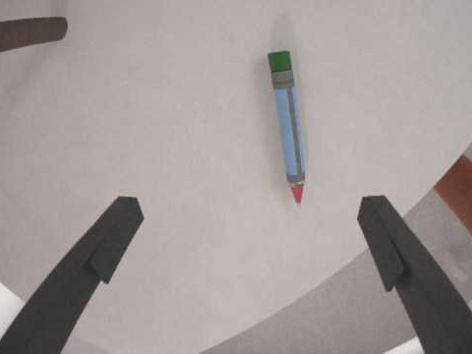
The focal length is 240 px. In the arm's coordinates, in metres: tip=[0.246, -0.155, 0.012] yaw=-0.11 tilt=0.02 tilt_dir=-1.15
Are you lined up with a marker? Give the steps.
Marker: at (288, 120)
Where the gripper would land: (253, 133)
Offset right in the image ≈ 0.025 m
Offset up in the image ≈ 0.015 m
Image right, in the arm's axes = (cos(yaw), sin(yaw)) = (cos(-0.11), sin(-0.11)) = (0.994, -0.110)
Image up, in the arm's axes = (-sin(yaw), cos(yaw)) = (0.110, 0.994)
Move = offset right × image right + offset up × image up = 0.025 × (0.994, -0.110) + 0.015 × (0.110, 0.994) = (0.026, 0.012) m
Target = tip + move = (0.246, -0.155) + (0.026, 0.012) = (0.272, -0.143) m
Length of the move = √(0.026² + 0.012²) = 0.029 m
Lined up (within 0.02 m)? 0.029 ≥ 0.02, so no
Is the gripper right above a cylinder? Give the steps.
Cylinder: at (34, 35)
Where the gripper would land: (253, 133)
Offset right in the image ≈ -0.155 m
Offset up in the image ≈ 0.106 m
Image right, in the arm's axes = (cos(yaw), sin(yaw)) = (cos(-0.11), sin(-0.11)) = (0.994, -0.110)
Image up, in the arm's axes = (-sin(yaw), cos(yaw)) = (0.110, 0.994)
Move = offset right × image right + offset up × image up = -0.155 × (0.994, -0.110) + 0.106 × (0.110, 0.994) = (-0.142, 0.122) m
Target = tip + move = (0.246, -0.155) + (-0.142, 0.122) = (0.104, -0.033) m
Length of the move = √((-0.142)² + 0.122²) = 0.187 m
Lined up (within 0.02 m)? 0.187 ≥ 0.02, so no
